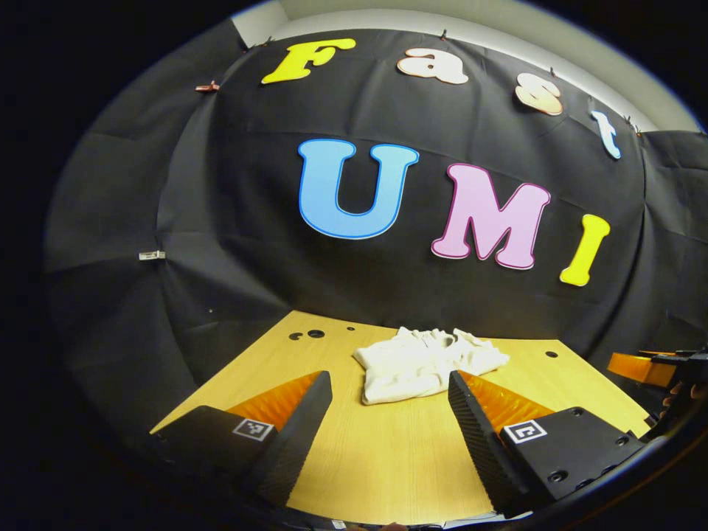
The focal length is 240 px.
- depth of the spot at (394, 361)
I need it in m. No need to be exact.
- It's 0.56 m away.
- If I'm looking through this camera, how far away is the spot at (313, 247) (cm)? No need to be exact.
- The camera is 70 cm from the spot at (313, 247).
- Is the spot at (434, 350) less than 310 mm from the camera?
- nope
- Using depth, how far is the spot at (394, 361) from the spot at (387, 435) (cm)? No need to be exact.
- Around 27 cm.
